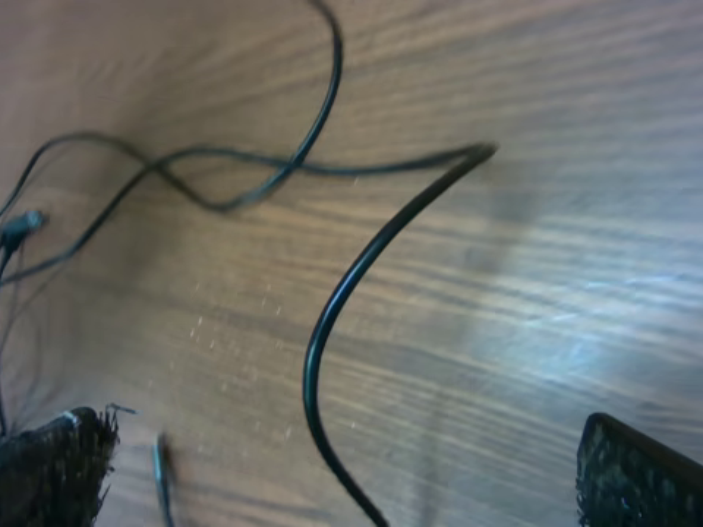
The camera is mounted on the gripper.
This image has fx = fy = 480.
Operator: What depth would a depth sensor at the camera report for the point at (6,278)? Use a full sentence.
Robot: The point at (6,278) lies at roughly 0.45 m from the camera.
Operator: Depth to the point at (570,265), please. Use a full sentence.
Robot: The range from the camera to the point at (570,265) is 0.21 m.
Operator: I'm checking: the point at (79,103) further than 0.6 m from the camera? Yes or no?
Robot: no
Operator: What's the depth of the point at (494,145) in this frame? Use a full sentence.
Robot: In camera coordinates, the point at (494,145) has a depth of 0.24 m.
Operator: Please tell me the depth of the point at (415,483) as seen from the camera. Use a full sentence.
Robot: The distance between the camera and the point at (415,483) comes out to 0.23 m.
